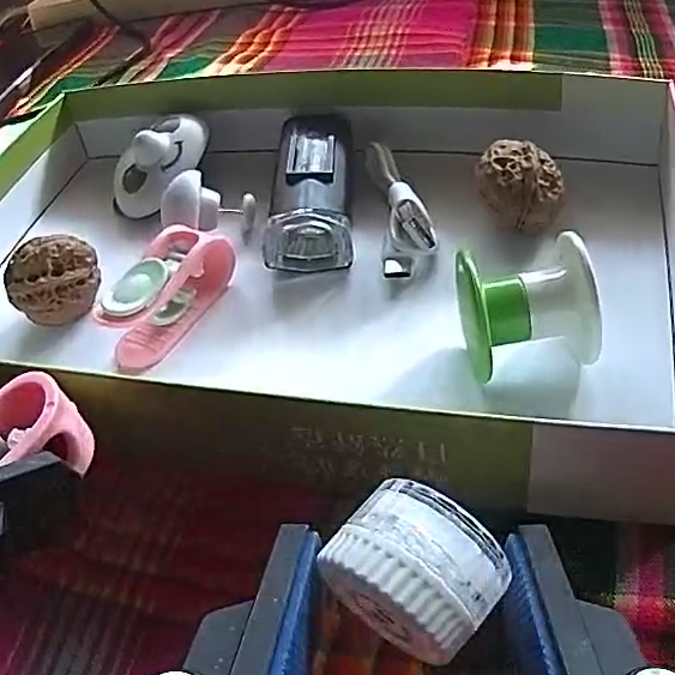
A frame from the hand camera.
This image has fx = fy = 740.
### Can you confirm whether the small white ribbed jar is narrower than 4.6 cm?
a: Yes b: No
a

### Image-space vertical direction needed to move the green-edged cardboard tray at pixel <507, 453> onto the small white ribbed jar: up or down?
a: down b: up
a

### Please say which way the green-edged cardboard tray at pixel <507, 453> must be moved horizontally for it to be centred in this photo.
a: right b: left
b

